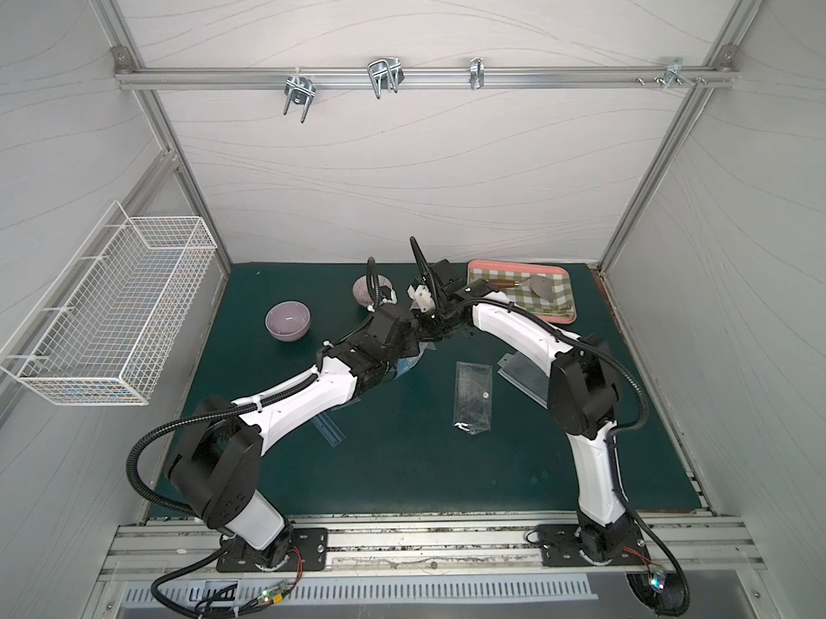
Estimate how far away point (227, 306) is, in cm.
116.1
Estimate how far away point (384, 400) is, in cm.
95.1
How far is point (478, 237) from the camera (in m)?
1.21
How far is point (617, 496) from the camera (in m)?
0.63
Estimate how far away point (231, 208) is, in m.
1.10
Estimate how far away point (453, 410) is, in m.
0.93
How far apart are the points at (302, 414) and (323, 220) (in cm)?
72.9
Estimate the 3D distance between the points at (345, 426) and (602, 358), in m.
0.58
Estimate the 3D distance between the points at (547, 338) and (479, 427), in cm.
40.7
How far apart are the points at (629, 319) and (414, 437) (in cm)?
74.2
